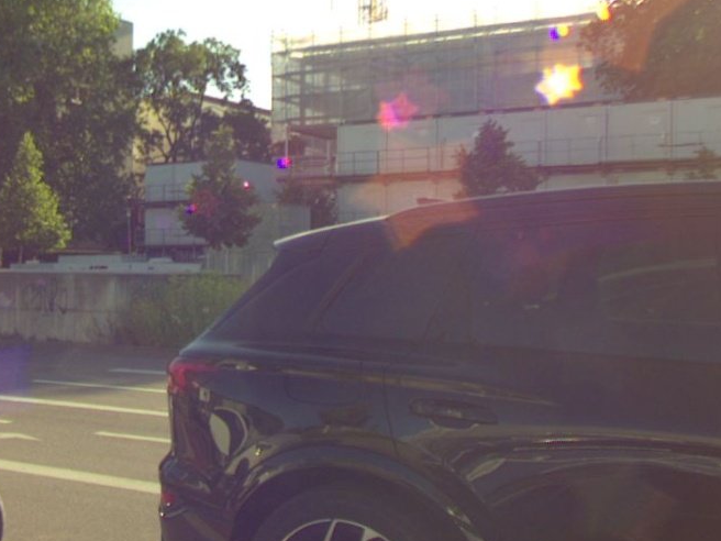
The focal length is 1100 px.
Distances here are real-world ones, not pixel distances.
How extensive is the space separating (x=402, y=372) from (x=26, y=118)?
76.2m

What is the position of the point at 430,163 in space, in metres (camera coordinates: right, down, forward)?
(2.90, -4.90, 53.61)

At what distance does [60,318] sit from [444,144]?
38.5 meters

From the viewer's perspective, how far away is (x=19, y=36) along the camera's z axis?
246 ft

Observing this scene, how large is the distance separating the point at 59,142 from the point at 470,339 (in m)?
76.4

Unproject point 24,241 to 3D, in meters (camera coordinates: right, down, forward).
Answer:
(-12.28, -1.01, 38.97)

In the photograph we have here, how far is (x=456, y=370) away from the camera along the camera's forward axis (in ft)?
11.1

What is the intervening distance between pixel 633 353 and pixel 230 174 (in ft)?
110

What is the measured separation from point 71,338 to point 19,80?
210 feet

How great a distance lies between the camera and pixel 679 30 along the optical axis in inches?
2307

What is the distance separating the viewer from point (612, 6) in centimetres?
6738

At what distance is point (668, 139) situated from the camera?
49613 mm

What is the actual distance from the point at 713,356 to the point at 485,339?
0.57 m

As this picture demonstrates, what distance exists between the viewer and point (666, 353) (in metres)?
3.22

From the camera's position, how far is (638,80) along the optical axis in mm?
64539

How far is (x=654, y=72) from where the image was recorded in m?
66.5

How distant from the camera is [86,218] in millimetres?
75517

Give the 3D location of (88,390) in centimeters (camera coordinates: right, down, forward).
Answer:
(-294, 128, 1166)
